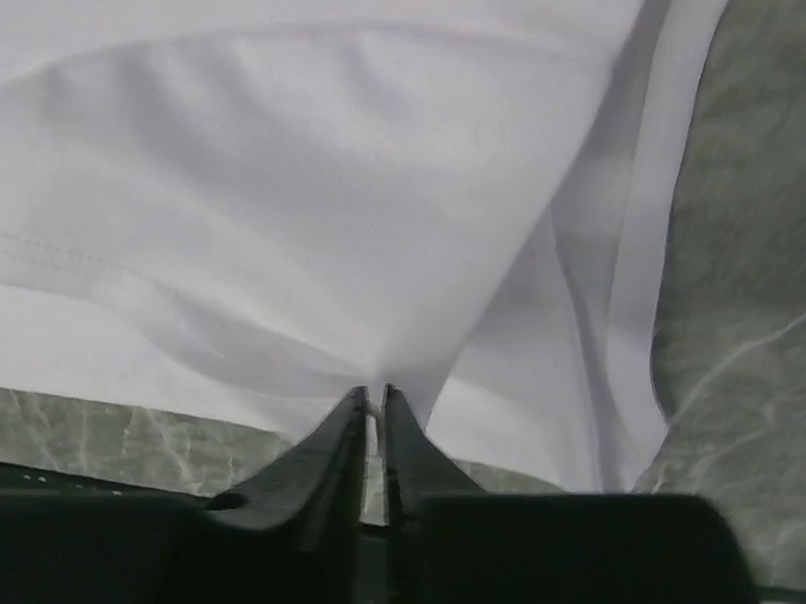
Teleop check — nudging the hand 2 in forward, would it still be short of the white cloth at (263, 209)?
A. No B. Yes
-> B
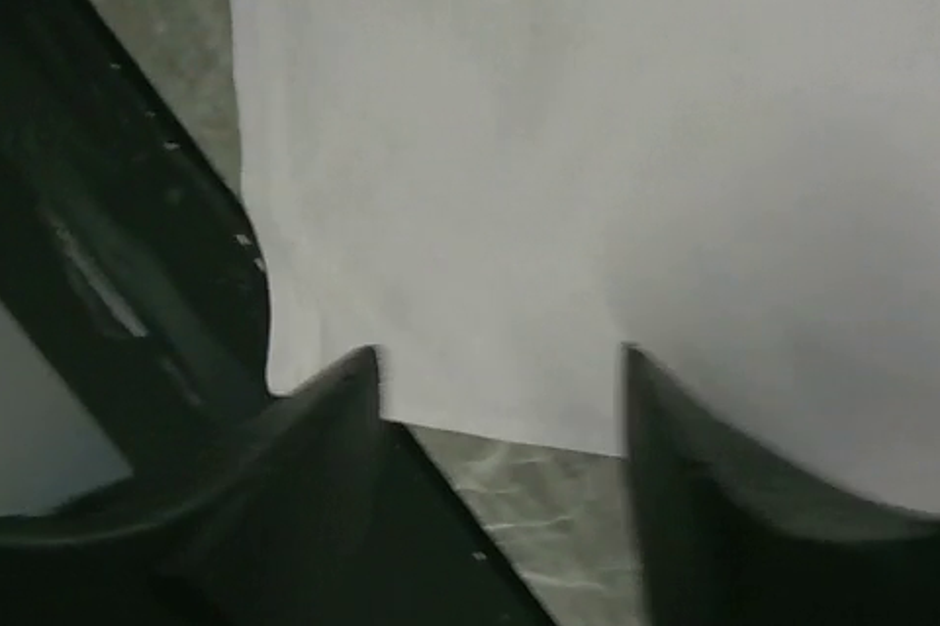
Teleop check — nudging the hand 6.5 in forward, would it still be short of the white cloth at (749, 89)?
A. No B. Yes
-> A
